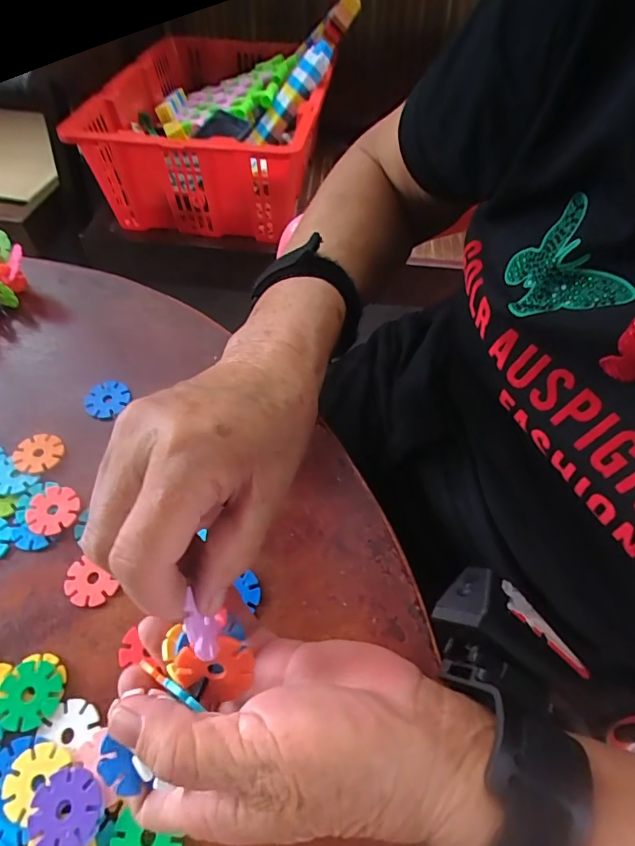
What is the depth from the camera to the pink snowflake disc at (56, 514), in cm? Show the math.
Opposite edges: (25, 511), (80, 511)
Physical size across the view ≈ 3.5 cm
Size in the image = 80 - 25 = 55 px
Focal length ≈ 470 px
Depth = focal length × physical size / size in the image = 470 × 3.5 / 55 = 29.9 cm
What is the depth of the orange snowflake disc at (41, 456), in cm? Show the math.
Opposite edges: (11, 454), (64, 454)
Physical size across the view ≈ 3.6 cm
Size in the image = 64 - 11 = 53 px
Depth = focal length × physical size / size in the image = 470 × 3.6 / 53 = 31.9 cm
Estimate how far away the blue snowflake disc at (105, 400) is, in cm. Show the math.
Opposite edges: (84, 400), (131, 400)
Physical size across the view ≈ 3.5 cm
Size in the image = 131 - 84 = 47 px
Depth = focal length × physical size / size in the image = 470 × 3.5 / 47 = 35.0 cm
